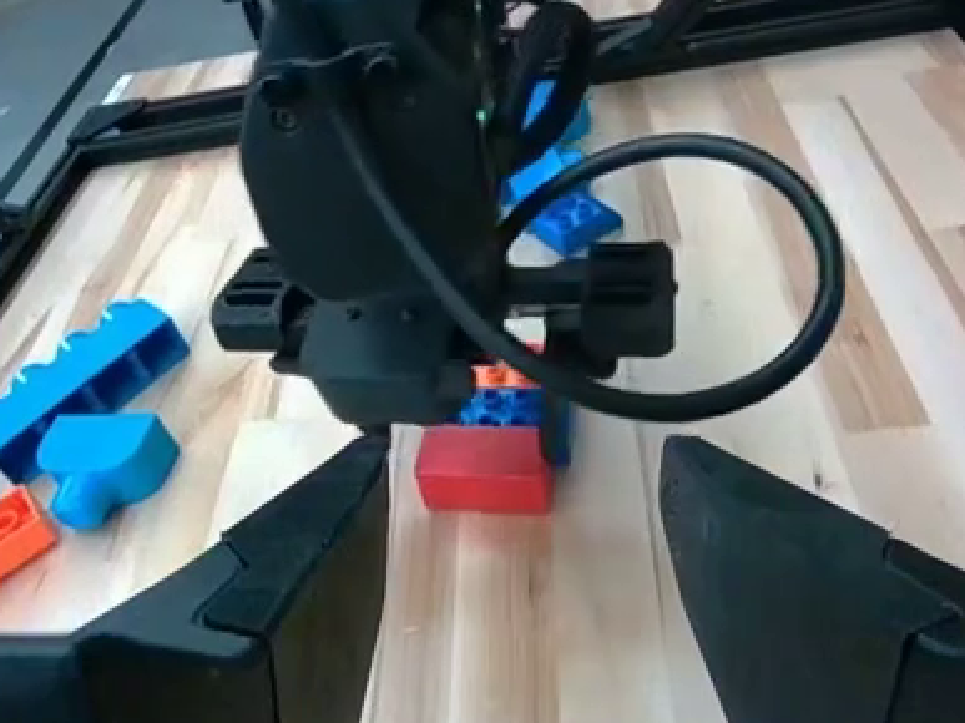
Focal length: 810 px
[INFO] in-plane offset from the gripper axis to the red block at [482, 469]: Right: 0.004 m; down: 0.127 m.
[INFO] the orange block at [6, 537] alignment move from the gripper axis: Left: 0.238 m; down: 0.182 m.
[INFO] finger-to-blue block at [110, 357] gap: 0.426 m.
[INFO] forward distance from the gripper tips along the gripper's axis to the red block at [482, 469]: 0.229 m.
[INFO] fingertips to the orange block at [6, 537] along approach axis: 0.254 m.
